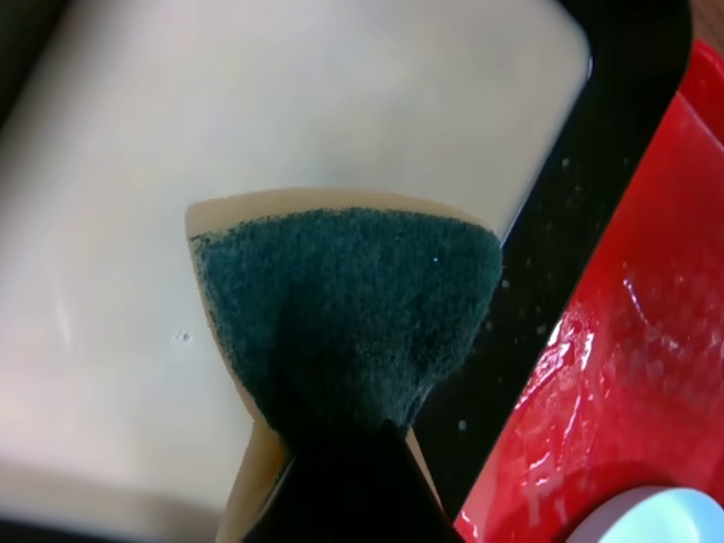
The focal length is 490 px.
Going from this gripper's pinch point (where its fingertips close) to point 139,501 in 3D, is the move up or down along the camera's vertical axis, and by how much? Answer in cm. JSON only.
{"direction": "down", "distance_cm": 4.5}

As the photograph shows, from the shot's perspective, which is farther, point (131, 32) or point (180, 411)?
point (180, 411)

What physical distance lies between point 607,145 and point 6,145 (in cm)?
20.0

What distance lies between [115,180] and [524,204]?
6.04 inches

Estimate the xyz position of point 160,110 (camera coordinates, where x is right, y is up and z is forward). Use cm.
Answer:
(-6.1, 4.9, 14.7)

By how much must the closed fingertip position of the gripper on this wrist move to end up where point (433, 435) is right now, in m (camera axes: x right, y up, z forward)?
(0.030, -0.030, 0.096)

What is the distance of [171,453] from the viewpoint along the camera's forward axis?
16.8 cm

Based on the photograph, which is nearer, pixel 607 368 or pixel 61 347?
pixel 61 347

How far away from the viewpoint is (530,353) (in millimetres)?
177

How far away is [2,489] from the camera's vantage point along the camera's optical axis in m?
0.148

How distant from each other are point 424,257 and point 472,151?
0.380 ft

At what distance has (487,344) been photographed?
190 mm

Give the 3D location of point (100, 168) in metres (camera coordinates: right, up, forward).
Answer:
(-0.077, 0.031, 0.143)

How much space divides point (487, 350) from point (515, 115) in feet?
0.311

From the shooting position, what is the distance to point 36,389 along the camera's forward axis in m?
0.147

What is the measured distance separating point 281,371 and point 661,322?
0.249m

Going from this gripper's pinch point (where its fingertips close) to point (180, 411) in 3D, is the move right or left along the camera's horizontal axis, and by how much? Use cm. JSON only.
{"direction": "left", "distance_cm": 6.0}

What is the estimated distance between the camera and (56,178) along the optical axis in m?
0.139

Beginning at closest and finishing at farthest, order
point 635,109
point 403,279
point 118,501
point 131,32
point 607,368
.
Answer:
point 403,279 → point 131,32 → point 118,501 → point 635,109 → point 607,368

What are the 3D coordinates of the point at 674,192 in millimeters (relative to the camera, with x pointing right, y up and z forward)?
(158, 40, 247)

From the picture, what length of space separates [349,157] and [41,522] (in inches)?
6.17

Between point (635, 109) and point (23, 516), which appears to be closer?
point (23, 516)

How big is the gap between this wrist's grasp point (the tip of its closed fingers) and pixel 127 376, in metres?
0.097

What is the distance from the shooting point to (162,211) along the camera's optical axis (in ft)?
0.500

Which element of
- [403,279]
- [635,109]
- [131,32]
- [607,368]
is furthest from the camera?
[607,368]

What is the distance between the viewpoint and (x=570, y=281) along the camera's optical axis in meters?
0.177

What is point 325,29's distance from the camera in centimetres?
16.2
